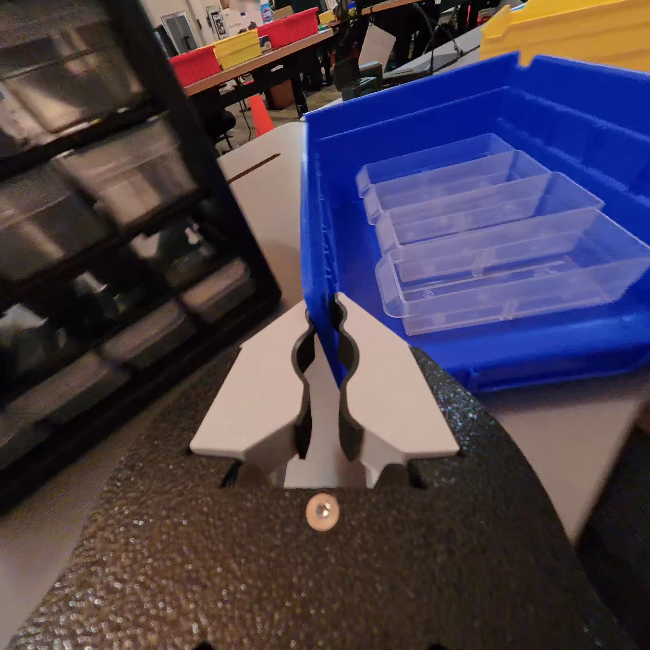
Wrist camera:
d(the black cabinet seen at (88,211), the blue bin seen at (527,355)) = 9 inches
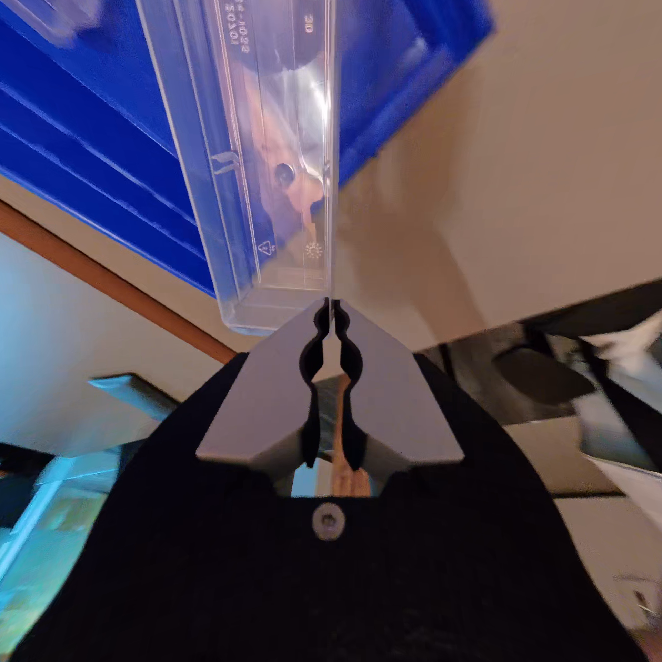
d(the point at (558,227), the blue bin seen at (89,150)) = 15 inches
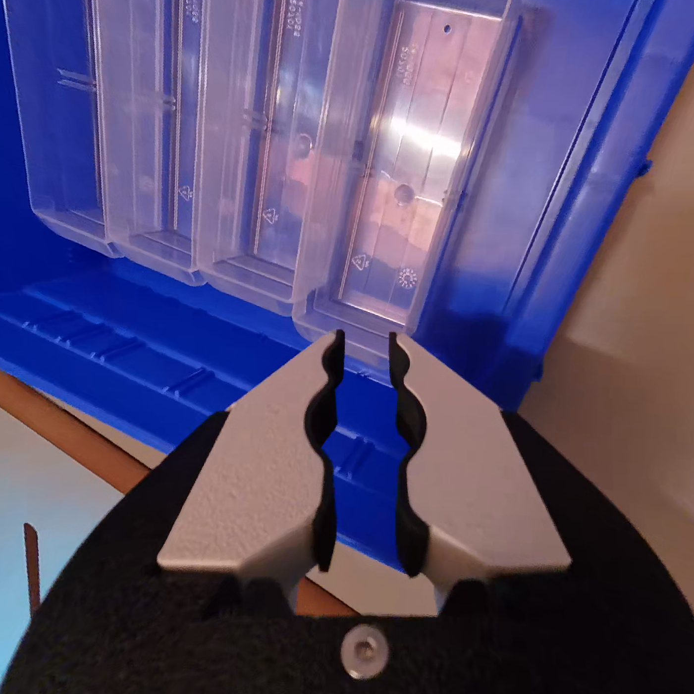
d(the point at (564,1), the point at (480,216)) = 3 inches
